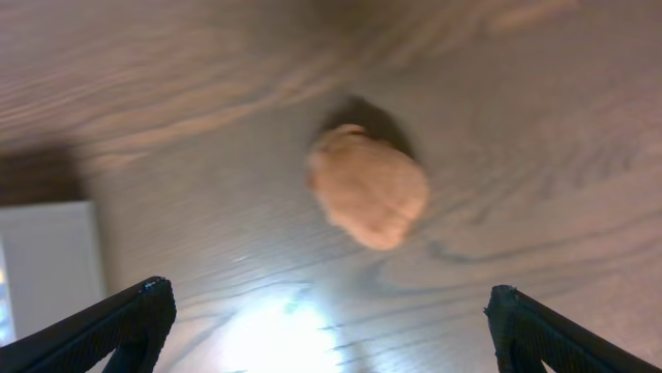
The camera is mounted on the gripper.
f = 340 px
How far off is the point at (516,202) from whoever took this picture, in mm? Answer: The depth is 340 millimetres.
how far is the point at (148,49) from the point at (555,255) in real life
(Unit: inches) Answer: About 18.4 inches apart.
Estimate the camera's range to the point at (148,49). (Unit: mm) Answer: Somewhere near 340 millimetres.
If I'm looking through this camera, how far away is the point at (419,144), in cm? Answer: Depth: 34.0 centimetres.
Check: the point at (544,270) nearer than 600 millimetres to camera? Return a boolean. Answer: true
